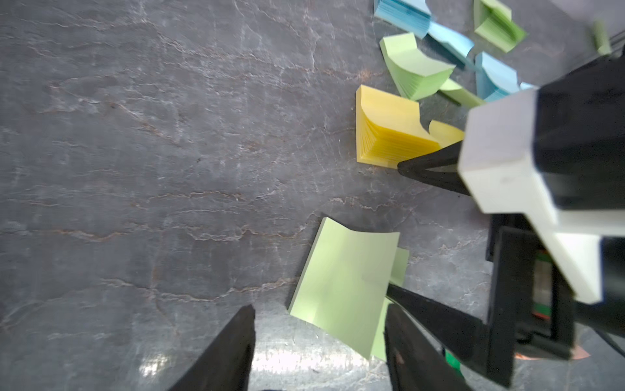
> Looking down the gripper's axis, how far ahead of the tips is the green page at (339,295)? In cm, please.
5.6
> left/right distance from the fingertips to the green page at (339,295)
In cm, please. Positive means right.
+1.9
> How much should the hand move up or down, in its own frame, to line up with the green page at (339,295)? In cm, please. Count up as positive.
-5.5
